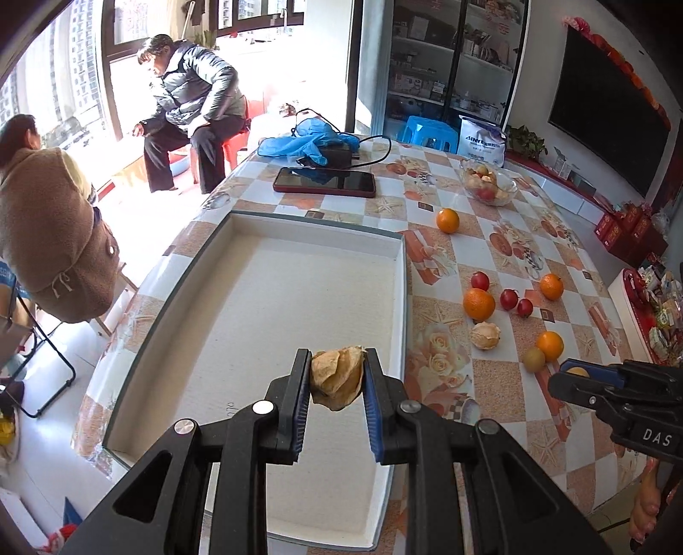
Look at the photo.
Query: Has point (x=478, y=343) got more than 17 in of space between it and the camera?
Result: no
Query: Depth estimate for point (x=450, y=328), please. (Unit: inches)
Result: approximately 9.6 in
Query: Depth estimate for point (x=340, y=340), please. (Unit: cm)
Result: approximately 22.8 cm
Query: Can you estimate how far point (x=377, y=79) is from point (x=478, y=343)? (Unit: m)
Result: approximately 1.538 m
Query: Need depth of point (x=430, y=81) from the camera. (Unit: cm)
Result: approximately 128.1 cm
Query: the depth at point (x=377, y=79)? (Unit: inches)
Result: approximately 43.9 in
